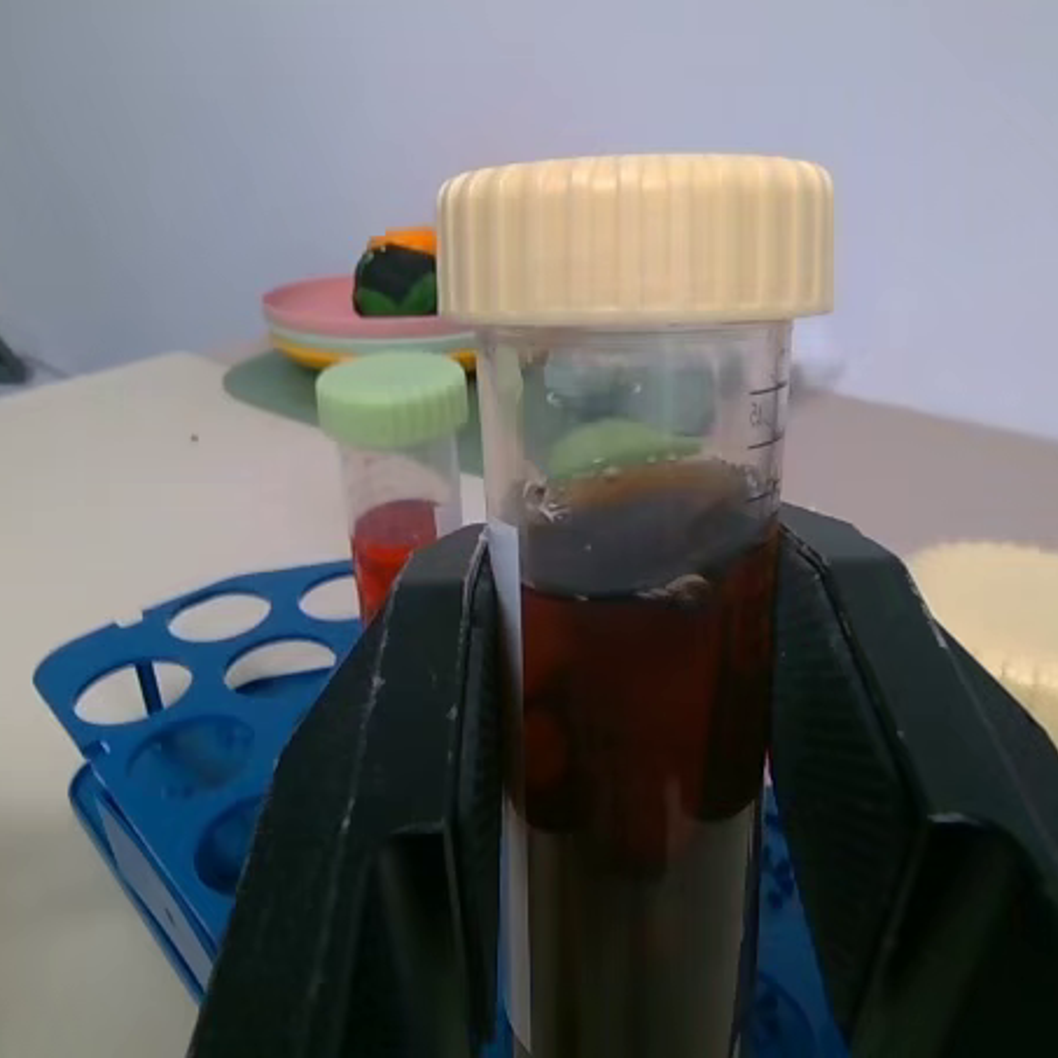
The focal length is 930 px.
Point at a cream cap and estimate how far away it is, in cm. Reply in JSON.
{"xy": [615, 239], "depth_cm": 6.9}
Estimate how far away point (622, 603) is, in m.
0.08
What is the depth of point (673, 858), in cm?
8.1
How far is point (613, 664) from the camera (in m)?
0.08
